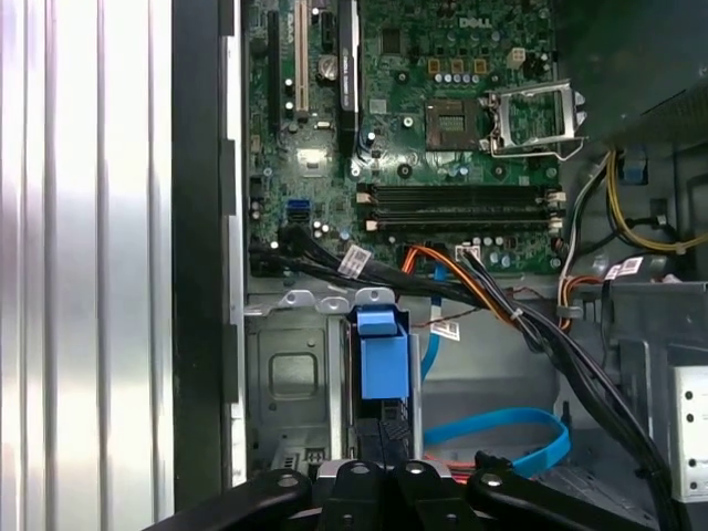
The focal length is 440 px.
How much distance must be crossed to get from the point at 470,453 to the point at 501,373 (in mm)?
69

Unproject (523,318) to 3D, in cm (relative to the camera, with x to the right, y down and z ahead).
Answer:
(11.2, 3.0, 28.6)

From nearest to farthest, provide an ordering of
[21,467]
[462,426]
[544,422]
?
[544,422] → [462,426] → [21,467]

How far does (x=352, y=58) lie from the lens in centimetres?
26.9

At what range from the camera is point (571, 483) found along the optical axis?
287 millimetres

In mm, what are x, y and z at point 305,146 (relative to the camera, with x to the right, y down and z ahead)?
(-35, -96, 335)

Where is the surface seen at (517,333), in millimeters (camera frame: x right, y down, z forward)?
(136, 51, 360)

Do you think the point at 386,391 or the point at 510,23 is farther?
the point at 510,23

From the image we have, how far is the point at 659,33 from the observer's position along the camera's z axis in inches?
9.94

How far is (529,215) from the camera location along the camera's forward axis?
33.8 cm

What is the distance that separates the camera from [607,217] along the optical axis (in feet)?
1.175

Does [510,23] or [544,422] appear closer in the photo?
[544,422]

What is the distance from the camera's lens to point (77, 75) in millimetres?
345

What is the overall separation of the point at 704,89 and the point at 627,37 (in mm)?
71

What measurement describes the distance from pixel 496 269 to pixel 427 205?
0.074 m

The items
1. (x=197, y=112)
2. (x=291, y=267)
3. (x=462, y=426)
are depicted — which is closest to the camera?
(x=197, y=112)

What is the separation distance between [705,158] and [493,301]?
0.722 ft

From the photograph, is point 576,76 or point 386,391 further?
point 576,76

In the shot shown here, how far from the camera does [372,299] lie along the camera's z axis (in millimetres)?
192

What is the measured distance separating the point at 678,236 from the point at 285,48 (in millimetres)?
353

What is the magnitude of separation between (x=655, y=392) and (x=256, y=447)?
0.887 feet

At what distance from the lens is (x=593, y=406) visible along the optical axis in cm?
23.6

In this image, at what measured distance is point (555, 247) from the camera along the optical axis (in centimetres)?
33.5
